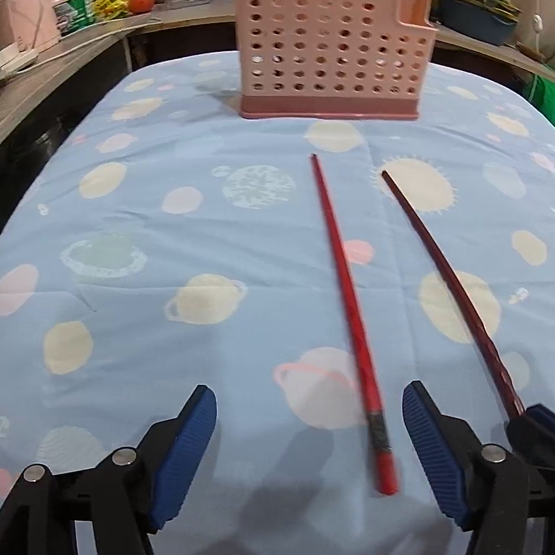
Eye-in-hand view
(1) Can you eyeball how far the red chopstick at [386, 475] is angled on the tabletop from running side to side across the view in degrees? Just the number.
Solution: 83
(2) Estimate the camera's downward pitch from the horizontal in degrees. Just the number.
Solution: 54
